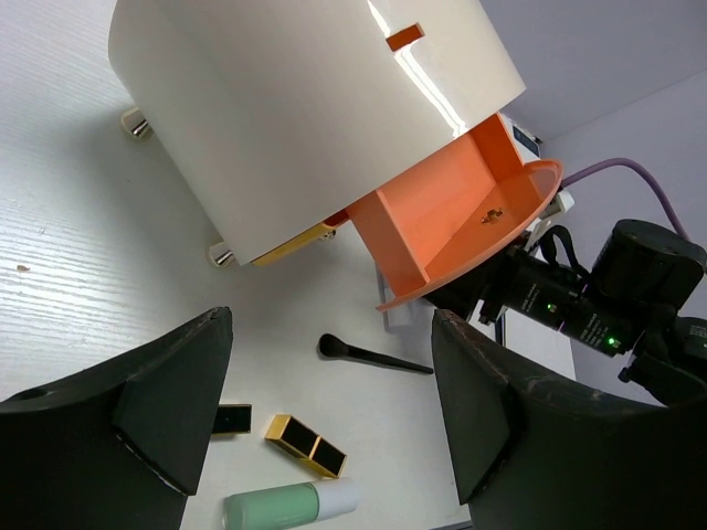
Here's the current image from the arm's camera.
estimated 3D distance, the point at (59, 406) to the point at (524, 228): 23.4 cm
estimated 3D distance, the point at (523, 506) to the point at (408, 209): 22.8 cm
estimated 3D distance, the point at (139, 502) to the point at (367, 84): 19.3 cm
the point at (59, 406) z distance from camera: 6.5 cm
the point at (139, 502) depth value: 8.6 cm
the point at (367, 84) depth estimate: 21.2 cm
